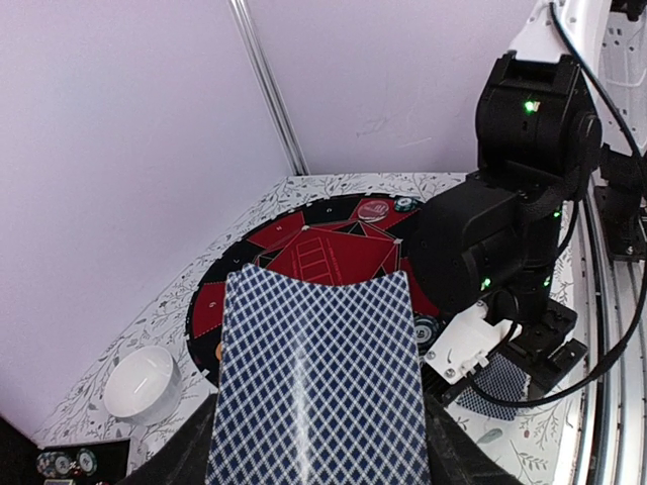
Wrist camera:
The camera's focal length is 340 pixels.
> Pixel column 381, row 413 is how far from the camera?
82 millimeters
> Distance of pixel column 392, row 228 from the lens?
595 millimeters
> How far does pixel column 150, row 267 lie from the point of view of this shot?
636 millimeters
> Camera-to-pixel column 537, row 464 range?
224 millimeters
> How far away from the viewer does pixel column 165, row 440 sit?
361 millimeters
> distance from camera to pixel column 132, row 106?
565 millimeters
